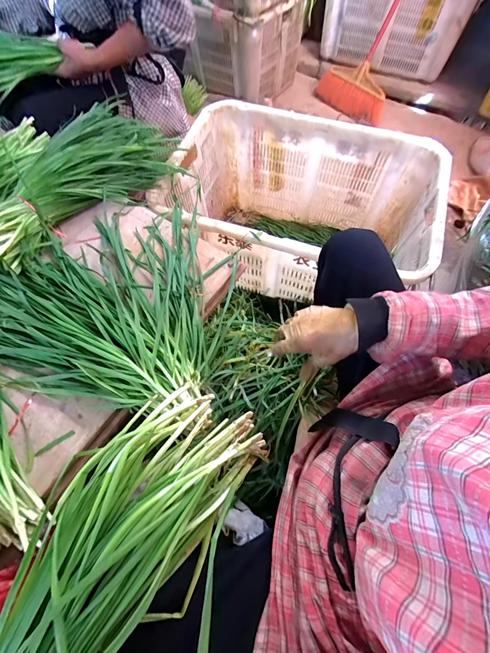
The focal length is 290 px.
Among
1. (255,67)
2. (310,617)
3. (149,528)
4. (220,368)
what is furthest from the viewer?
(255,67)

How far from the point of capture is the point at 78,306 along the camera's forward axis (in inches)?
18.62

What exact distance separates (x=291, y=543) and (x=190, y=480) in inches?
8.09

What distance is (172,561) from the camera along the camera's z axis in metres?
0.250

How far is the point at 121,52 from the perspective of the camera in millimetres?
658

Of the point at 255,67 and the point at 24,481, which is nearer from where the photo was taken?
the point at 24,481

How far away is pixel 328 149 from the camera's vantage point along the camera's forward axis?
84.4 centimetres

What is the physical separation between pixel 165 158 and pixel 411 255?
2.132 ft

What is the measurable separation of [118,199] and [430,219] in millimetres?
711

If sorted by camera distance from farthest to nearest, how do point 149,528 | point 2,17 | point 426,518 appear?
point 2,17, point 149,528, point 426,518

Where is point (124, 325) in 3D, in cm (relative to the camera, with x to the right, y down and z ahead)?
(-18.0, -0.1, 43.7)

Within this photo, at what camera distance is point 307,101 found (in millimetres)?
1470

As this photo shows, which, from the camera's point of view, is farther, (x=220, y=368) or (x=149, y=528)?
(x=220, y=368)

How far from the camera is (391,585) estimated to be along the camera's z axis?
0.210 meters

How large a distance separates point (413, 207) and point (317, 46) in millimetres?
1405

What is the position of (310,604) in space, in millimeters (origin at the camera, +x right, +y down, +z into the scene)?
(71, 300, 314)

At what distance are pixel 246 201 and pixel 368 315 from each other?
2.885 feet

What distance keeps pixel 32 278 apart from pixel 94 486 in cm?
42.4

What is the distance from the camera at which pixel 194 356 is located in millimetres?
457

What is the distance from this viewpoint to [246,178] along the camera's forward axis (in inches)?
39.88

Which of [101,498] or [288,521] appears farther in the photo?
[288,521]

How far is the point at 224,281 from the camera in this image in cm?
53.6

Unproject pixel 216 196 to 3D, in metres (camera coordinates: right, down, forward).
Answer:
(-0.105, -0.470, 1.051)
